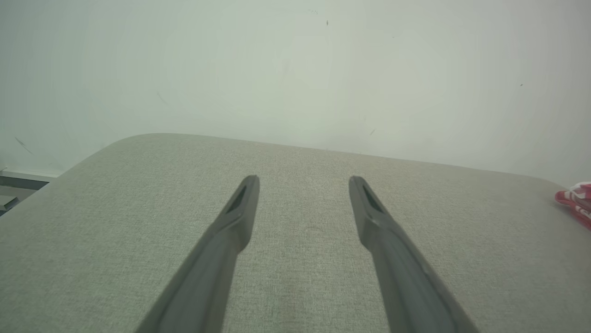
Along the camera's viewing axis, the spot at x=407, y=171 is 426 mm out.
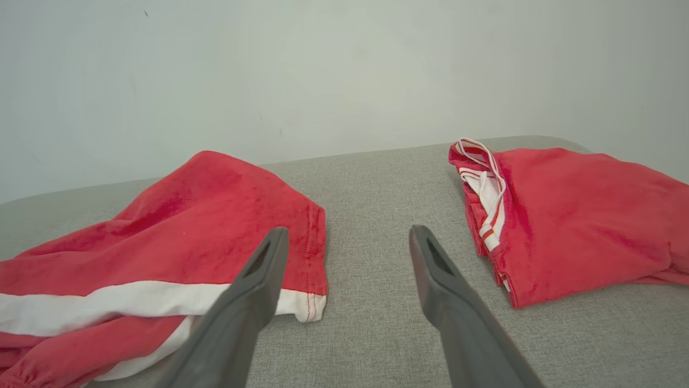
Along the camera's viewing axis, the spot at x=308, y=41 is 586 mm out.
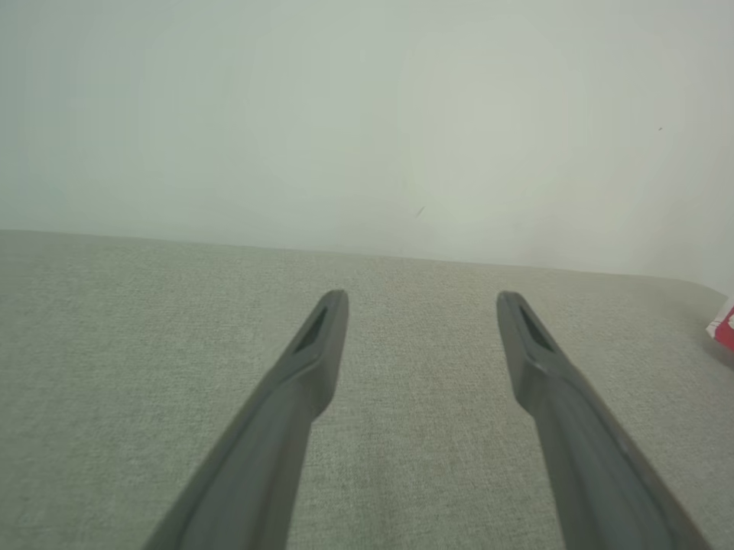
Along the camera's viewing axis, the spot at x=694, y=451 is 211 mm out.
